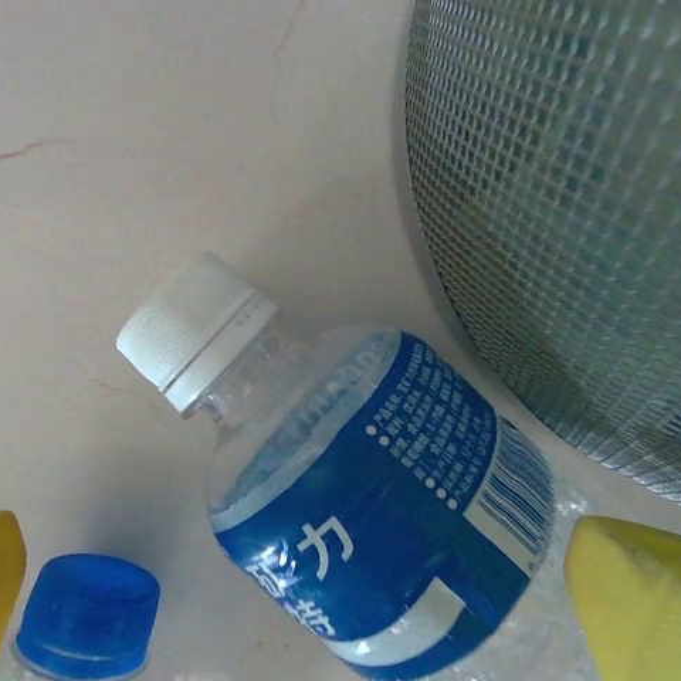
> In 3D, how far are the fingertips from the white cap at pixel [196, 332]? [mm] Format: JSON
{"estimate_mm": 43}
